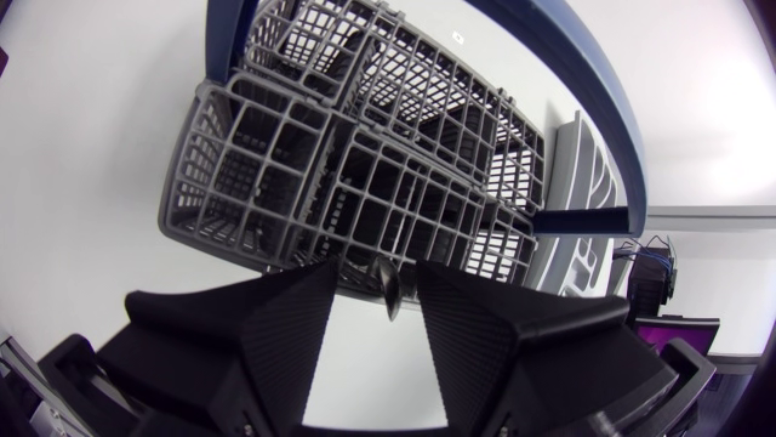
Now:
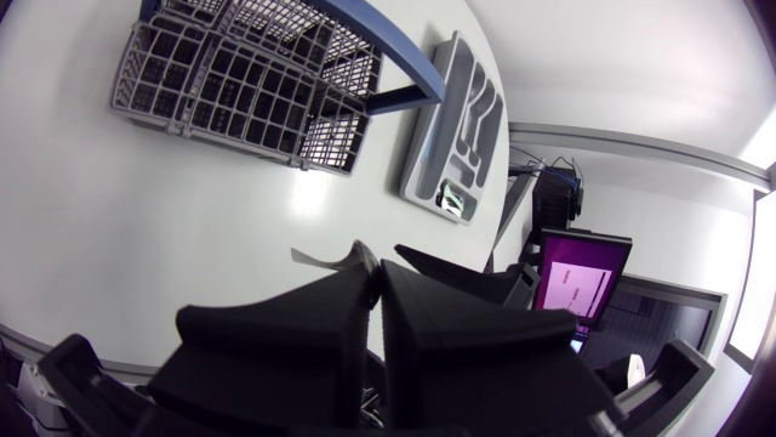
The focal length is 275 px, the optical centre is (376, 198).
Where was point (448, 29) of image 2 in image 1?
[566, 109]
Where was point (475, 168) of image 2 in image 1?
[591, 267]
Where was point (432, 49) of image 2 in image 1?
[553, 132]
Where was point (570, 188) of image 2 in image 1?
[665, 271]
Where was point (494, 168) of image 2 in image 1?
[604, 263]
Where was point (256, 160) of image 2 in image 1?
hidden
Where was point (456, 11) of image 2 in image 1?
hidden
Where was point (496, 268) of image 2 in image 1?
hidden
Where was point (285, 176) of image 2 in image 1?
hidden
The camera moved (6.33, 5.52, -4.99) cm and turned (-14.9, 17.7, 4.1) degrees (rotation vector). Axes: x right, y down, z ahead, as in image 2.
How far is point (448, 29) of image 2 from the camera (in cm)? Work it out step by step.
Match in image 1: (566, 109)
Lens distortion: too large to triangulate
Depth by eye ≈ 53.3 cm
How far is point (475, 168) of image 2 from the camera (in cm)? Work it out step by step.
Match in image 1: (591, 267)
Lens distortion: too large to triangulate
Depth by eye ≈ 59.6 cm
